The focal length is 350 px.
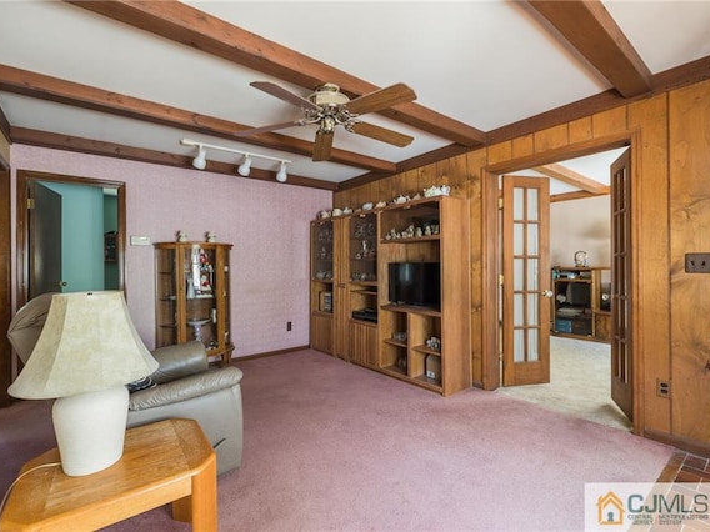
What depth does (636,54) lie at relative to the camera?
82.9 inches

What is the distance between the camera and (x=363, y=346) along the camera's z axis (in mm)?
4079

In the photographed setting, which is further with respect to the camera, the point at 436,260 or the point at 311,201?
the point at 311,201

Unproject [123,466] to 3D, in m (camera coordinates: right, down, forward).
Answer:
(-0.88, 0.76, 1.29)

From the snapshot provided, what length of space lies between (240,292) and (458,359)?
2692mm

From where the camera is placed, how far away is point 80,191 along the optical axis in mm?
4304

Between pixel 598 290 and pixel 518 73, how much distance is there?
187 inches

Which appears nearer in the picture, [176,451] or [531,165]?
[176,451]

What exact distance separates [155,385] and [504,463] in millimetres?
2075

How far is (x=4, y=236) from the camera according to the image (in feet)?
9.71

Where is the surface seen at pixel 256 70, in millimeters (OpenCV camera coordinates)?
(-583, -1155, 2048)

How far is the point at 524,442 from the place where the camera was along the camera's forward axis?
2397 millimetres

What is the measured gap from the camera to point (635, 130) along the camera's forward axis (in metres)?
2.48

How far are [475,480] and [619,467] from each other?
0.89m

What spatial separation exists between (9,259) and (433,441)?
12.6 feet

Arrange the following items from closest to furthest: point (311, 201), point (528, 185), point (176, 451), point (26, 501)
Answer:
point (26, 501) → point (176, 451) → point (528, 185) → point (311, 201)

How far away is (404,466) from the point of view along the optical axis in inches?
82.3

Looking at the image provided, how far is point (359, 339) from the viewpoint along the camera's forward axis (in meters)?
4.13

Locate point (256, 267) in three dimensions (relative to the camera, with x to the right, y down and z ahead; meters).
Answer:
(-1.29, 0.03, 4.52)

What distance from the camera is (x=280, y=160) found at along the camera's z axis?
381 cm

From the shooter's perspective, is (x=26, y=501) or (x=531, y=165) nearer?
(x=26, y=501)

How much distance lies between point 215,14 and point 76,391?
1760 mm

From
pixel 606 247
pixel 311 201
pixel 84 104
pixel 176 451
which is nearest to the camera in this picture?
pixel 176 451
